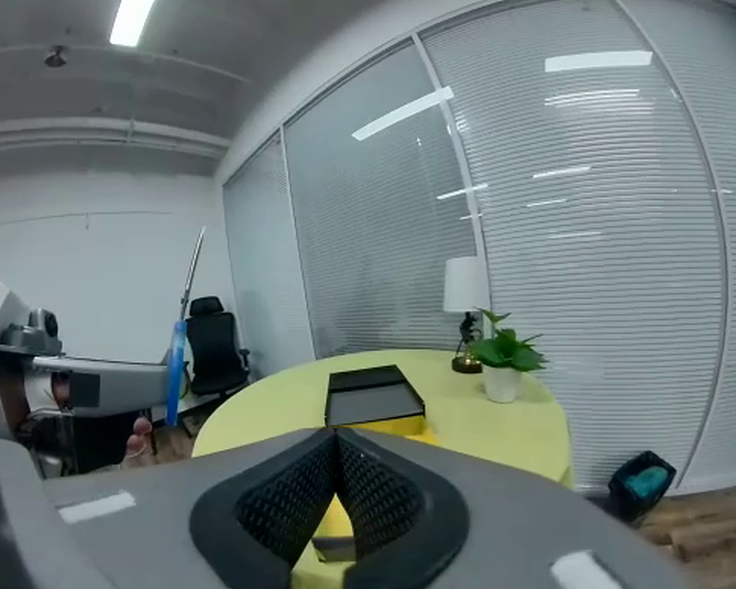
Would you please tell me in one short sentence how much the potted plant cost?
I'm sorry, but I can't tell the plant's price from a photo.
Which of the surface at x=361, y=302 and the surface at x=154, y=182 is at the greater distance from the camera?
the surface at x=154, y=182
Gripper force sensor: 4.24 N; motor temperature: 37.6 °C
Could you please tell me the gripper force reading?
4.24 N
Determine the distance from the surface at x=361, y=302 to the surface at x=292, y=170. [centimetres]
around 108cm
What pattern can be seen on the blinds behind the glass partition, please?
Thin horizontal stripes
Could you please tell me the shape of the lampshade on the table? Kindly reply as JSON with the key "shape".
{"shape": "cylindrical"}
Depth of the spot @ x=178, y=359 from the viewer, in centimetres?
around 13cm
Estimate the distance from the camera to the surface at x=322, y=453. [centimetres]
around 9cm
